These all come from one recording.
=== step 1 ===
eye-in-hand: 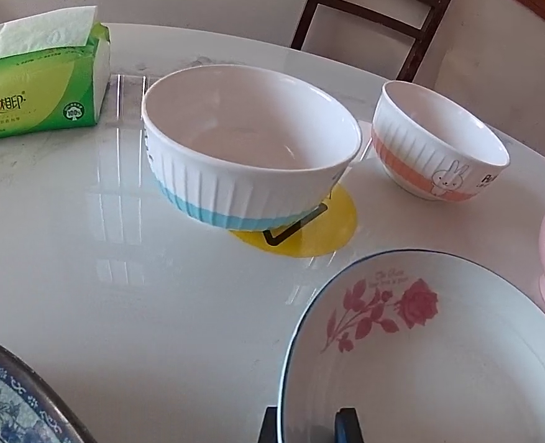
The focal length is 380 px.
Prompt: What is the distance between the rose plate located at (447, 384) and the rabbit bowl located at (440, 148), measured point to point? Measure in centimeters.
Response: 15.4 centimetres

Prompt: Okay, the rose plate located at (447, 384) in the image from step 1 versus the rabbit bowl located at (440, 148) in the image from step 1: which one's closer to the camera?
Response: The rose plate

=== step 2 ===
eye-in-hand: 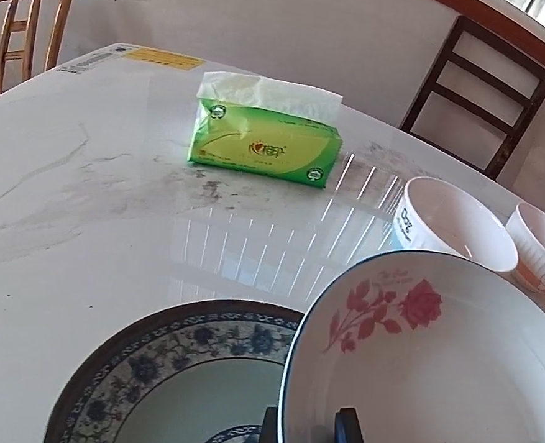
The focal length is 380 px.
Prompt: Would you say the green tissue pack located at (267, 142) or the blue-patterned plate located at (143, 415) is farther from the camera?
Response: The green tissue pack

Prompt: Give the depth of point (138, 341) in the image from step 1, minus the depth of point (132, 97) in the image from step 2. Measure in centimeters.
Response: -29.4 centimetres

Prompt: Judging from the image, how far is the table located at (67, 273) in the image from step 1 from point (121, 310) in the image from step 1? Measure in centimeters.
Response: 3.8 centimetres

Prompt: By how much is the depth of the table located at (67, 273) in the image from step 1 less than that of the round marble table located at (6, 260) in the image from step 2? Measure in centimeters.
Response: 5.3 centimetres

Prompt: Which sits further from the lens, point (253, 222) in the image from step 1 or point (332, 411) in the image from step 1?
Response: Point (253, 222) in the image from step 1

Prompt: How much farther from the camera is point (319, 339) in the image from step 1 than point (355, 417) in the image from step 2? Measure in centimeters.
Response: 2.7 centimetres

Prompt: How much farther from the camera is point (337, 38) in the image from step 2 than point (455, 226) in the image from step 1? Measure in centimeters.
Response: 74.4 centimetres

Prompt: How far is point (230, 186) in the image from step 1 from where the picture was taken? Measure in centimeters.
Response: 16.3 centimetres

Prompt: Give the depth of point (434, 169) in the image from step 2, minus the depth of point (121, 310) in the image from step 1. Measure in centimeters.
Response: 35.3 centimetres

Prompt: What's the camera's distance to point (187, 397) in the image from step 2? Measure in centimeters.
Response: 17.7 centimetres

